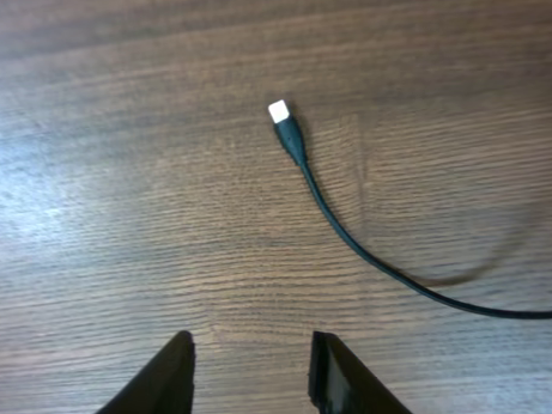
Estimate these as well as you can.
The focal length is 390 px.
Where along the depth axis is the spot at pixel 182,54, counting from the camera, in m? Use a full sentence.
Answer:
Looking through the camera, the spot at pixel 182,54 is about 0.172 m away.
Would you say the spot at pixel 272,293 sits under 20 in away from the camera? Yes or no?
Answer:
Yes.
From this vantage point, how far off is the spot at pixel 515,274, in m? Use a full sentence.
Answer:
The spot at pixel 515,274 appears at a camera distance of 0.182 m.
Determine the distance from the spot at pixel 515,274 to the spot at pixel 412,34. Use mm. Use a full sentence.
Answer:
The vector from the spot at pixel 515,274 to the spot at pixel 412,34 has a length of 118 mm.
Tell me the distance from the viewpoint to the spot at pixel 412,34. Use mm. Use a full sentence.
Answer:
The range from the camera to the spot at pixel 412,34 is 170 mm.
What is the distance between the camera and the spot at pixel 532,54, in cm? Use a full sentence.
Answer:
The distance from the camera to the spot at pixel 532,54 is 17.1 cm.
